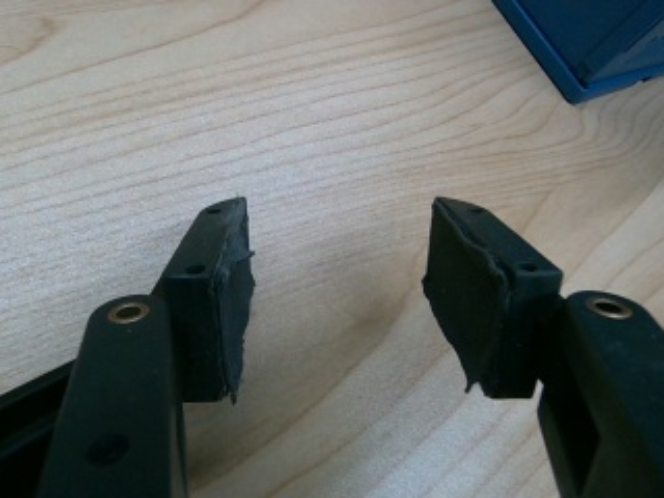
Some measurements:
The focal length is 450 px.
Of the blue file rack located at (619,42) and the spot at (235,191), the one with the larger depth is the blue file rack located at (619,42).
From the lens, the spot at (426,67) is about 16.1 centimeters away.
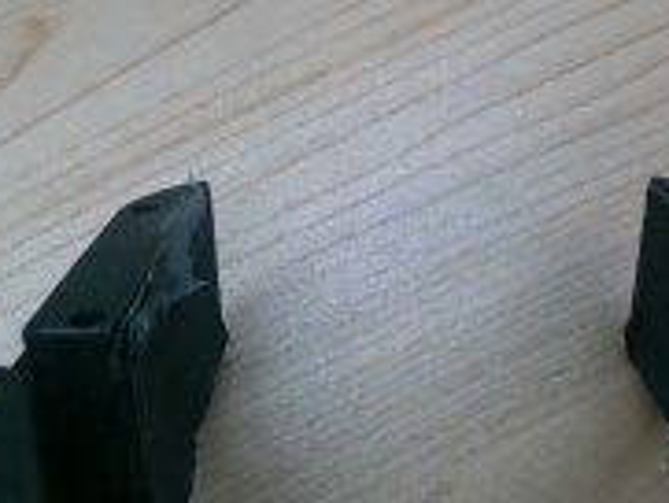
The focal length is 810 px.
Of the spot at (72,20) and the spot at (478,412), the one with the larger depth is the spot at (72,20).
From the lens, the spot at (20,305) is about 11.3 centimeters away.
